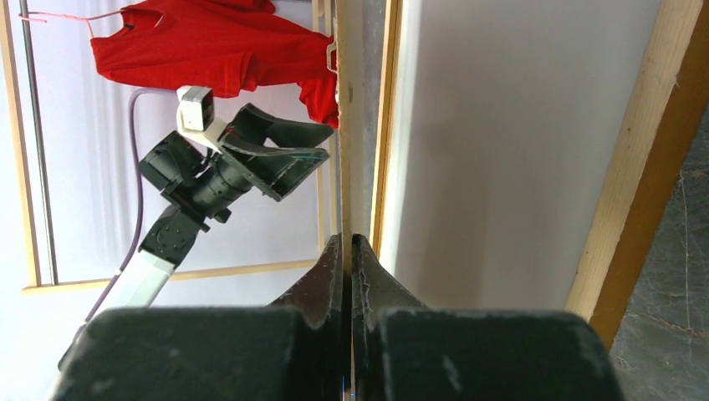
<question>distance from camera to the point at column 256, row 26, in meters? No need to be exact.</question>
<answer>0.76</answer>
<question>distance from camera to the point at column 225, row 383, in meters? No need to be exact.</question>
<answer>0.03</answer>
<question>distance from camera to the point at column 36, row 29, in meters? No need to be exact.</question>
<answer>0.67</answer>
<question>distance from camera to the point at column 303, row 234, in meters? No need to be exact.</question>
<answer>0.93</answer>
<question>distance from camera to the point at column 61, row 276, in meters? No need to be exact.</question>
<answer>0.75</answer>
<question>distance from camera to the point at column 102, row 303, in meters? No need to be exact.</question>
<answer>0.49</answer>
